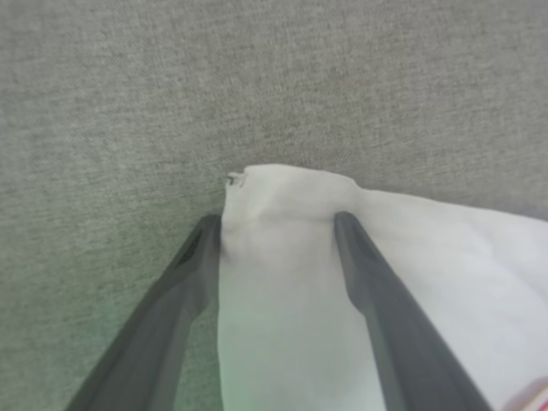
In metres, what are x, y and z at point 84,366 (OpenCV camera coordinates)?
(-0.059, 0.050, 0.094)

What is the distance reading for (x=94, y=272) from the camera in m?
0.091

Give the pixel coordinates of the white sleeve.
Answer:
(451,264)

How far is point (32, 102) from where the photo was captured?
86 mm

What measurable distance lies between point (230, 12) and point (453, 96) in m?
0.073

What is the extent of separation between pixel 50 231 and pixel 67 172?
0.72 inches

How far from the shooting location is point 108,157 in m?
0.088

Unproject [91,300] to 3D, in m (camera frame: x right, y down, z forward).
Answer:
(-0.055, 0.029, 0.092)

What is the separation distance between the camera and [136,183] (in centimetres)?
9.0

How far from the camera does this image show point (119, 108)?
0.087 meters

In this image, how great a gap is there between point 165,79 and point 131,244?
0.050 m

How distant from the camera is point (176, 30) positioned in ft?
0.272

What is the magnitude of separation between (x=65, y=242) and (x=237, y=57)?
7.4 centimetres

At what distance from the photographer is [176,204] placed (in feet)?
0.301

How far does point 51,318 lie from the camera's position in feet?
0.300
